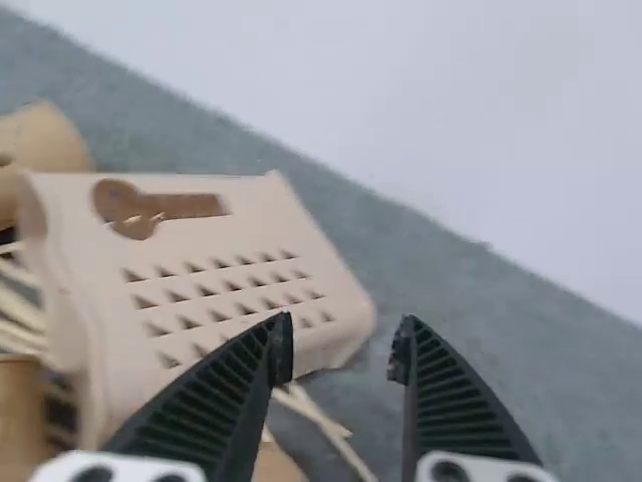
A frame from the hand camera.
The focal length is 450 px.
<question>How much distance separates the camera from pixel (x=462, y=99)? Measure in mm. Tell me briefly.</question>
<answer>About 412 millimetres from the camera.</answer>
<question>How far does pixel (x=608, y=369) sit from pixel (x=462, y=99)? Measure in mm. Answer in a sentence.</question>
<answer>The distance is about 307 millimetres.</answer>
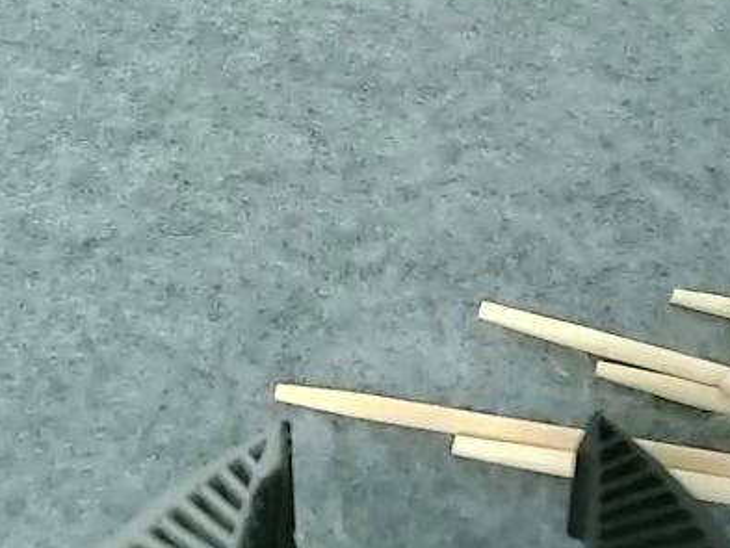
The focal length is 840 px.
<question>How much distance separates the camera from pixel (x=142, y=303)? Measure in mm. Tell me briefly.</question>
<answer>About 203 millimetres from the camera.</answer>
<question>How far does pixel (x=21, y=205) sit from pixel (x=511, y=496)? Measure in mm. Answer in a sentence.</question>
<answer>The distance is about 142 millimetres.</answer>
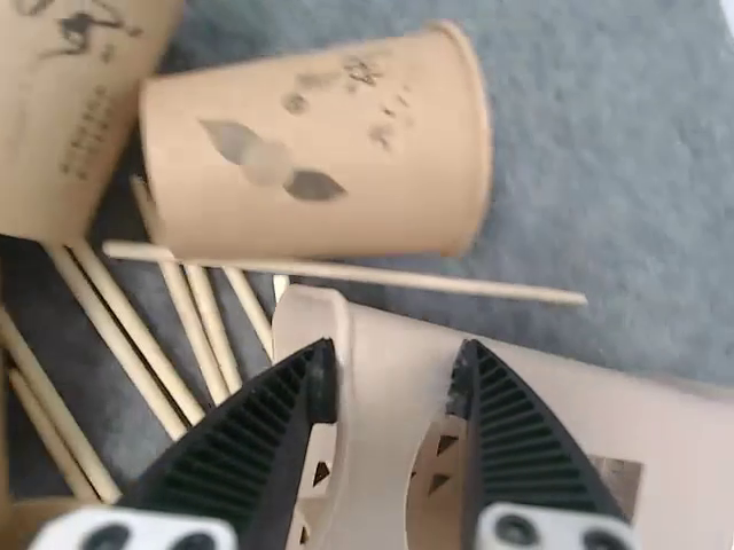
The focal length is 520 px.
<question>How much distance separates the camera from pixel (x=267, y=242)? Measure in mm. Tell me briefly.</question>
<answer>About 144 millimetres from the camera.</answer>
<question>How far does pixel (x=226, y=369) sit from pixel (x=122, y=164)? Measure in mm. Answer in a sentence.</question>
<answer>The distance is about 79 millimetres.</answer>
